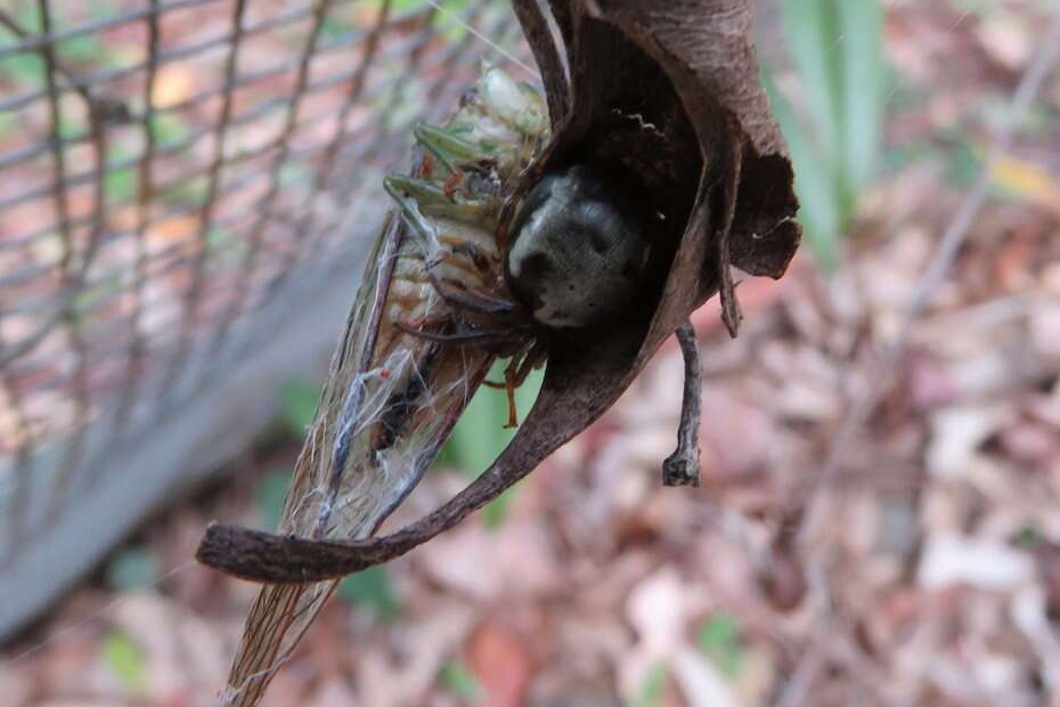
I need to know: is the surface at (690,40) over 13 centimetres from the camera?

no

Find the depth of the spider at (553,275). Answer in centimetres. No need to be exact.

approximately 9 centimetres

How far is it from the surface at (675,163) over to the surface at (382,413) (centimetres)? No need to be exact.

approximately 2 centimetres

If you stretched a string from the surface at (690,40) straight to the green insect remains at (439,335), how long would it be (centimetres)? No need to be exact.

approximately 3 centimetres

